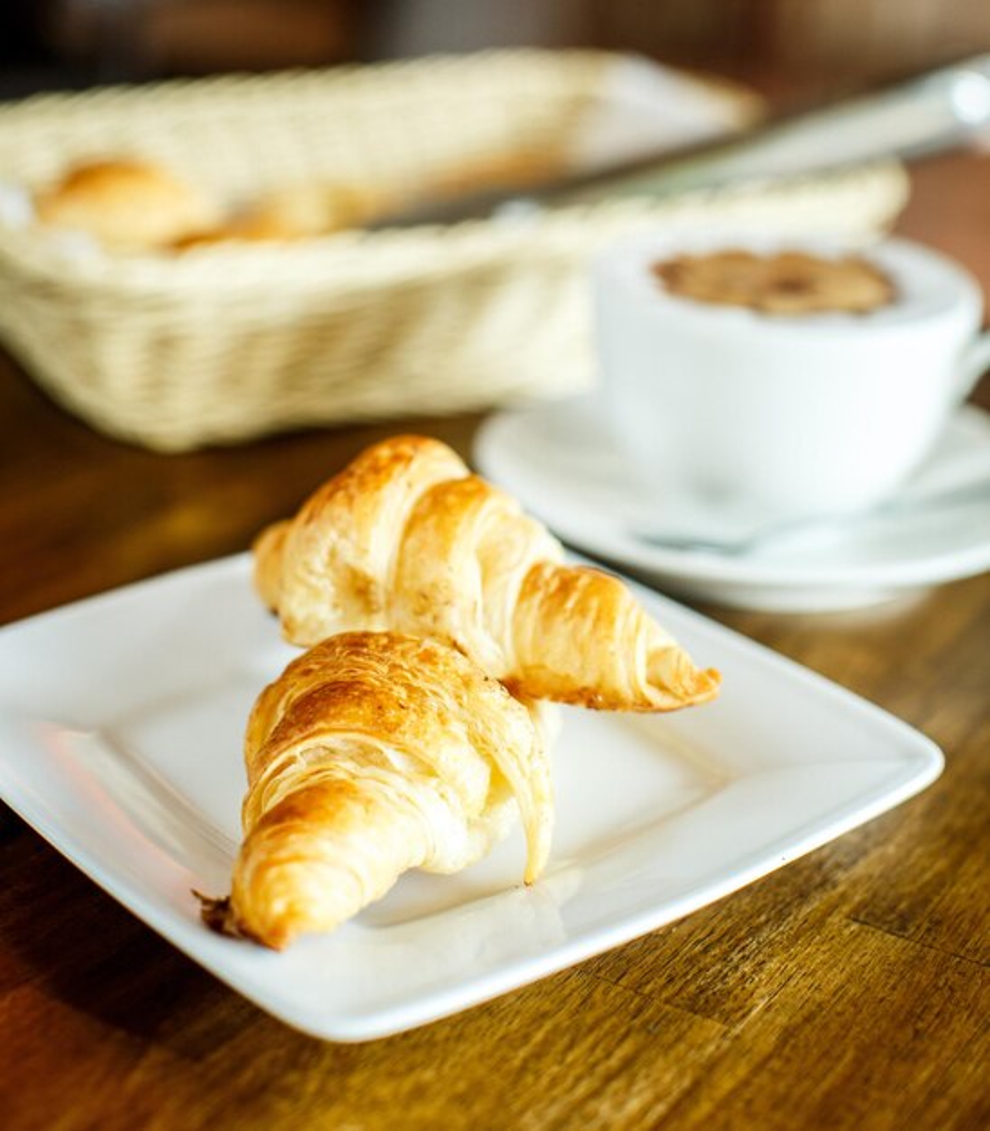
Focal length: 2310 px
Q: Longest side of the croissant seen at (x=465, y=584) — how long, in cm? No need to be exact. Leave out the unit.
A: 10
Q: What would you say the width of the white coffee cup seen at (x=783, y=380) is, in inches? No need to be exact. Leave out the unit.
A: 4
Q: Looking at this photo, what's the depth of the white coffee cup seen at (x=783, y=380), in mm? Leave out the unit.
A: 593
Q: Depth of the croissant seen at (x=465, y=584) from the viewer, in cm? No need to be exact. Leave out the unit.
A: 49
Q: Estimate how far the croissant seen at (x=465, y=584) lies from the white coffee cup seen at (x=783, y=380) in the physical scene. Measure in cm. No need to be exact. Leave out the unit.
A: 14
